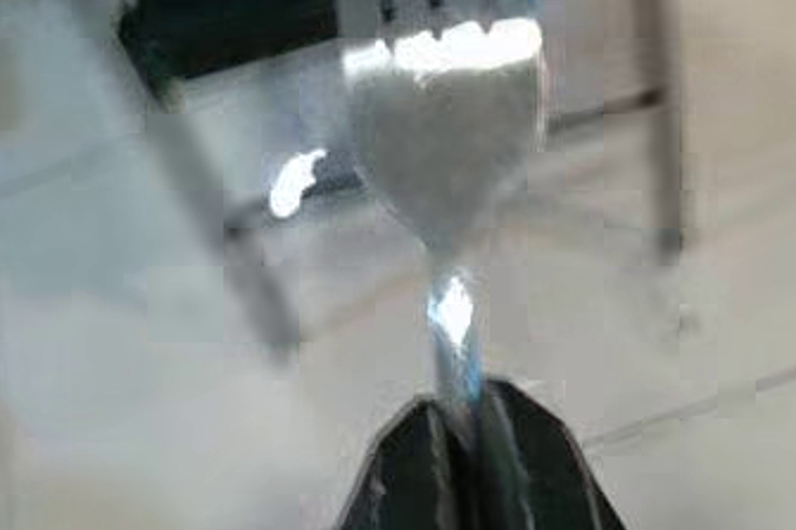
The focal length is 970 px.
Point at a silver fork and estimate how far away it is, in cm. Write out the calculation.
Position in the image: (447, 79)
Edges: (347, 92), (543, 73)
Apparent size = sqrt((543 - 347)^2 + (92 - 73)^2) = 197 px
Physical size ≈ 2.4 cm
Depth = focal length * physical size / apparent size = 970 * 2.4 / 197 = 11.8 cm
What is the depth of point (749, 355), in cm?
83.9
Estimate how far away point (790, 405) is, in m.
0.817
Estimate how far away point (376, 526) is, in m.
0.079
